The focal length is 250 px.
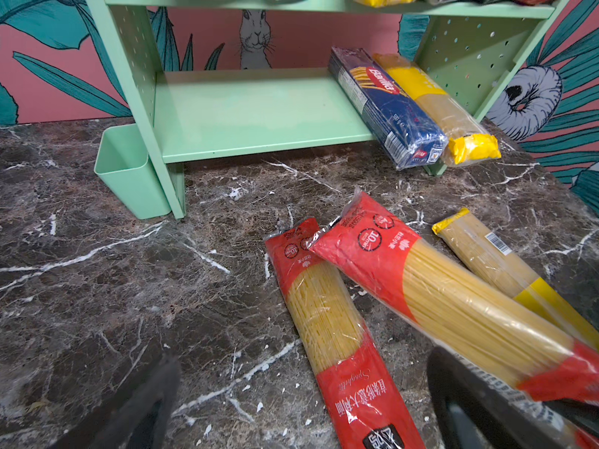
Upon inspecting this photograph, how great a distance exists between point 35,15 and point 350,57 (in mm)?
523

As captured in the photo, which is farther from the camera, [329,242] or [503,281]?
[503,281]

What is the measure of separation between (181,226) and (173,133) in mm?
136

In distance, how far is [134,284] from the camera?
0.343 metres

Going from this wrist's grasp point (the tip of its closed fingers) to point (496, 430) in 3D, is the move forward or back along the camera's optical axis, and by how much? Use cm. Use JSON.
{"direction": "back", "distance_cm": 3.0}

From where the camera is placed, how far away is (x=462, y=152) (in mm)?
339

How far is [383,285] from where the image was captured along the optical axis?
8.57 inches

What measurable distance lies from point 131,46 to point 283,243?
278 mm

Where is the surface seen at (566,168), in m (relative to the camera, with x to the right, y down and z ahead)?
(0.655, -0.127, 0.609)

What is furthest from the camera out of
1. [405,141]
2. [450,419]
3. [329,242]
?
[405,141]

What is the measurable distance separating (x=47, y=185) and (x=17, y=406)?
304 millimetres

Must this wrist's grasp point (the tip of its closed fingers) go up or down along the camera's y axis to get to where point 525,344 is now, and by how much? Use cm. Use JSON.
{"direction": "down", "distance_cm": 2.9}

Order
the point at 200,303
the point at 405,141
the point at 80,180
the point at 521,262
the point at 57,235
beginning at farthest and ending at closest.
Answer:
the point at 80,180, the point at 521,262, the point at 57,235, the point at 200,303, the point at 405,141

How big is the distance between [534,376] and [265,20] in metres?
0.636

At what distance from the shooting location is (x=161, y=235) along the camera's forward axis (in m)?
0.386

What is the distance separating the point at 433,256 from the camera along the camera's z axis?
0.209 m

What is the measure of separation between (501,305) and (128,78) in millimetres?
354

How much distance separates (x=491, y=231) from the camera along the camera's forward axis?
462mm

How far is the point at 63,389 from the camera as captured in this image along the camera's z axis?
27.4 centimetres

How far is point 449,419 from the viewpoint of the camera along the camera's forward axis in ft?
0.276

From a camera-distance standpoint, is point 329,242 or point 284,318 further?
point 284,318

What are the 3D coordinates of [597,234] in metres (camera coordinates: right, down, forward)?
(0.574, 0.019, 0.482)

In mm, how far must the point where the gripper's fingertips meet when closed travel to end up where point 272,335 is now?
246

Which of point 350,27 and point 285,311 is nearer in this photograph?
point 285,311

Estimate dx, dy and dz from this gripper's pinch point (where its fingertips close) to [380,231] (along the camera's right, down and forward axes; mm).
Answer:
(73, -42, 131)

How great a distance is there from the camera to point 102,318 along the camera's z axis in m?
0.316

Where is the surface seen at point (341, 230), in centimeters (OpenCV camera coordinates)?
(4.0, 0.5, 24.2)
